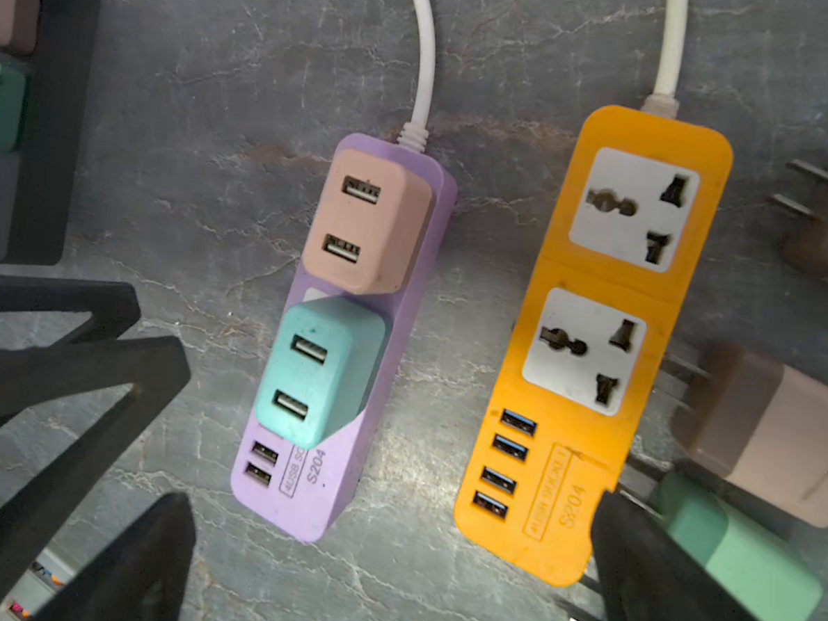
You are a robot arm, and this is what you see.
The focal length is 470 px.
Q: If you slide a sheet of paper down over the printed photo from its top edge, which of the purple strip at (307,495) or the teal plug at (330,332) gets hidden first?
A: the teal plug
Q: Suppose the orange socket strip at (609,283) and the purple strip at (307,495) trade spots. Would the orange socket strip at (609,283) then be the one farther right in the image?
A: no
Q: After rotating the image 180 degrees, does the orange socket strip at (609,283) appear to the left of the teal plug?
A: yes
Q: Towing the teal plug and the black power strip at (15,188) away from the lens together, is the black power strip at (15,188) the trailing one?
A: no
Q: If the camera faces along -z, as in OpenGL, which would have the smaller z coordinate, the black power strip at (15,188) or the orange socket strip at (609,283)?
A: the black power strip
Q: Reading the photo row by row from the bottom, which of the black power strip at (15,188) or the teal plug would you reach first?
A: the teal plug
